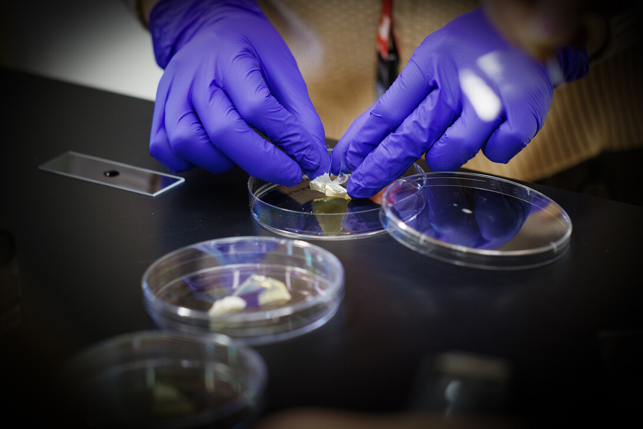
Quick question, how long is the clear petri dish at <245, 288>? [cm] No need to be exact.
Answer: Approx. 9 cm
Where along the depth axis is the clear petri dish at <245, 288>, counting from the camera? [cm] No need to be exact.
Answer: Approx. 32 cm
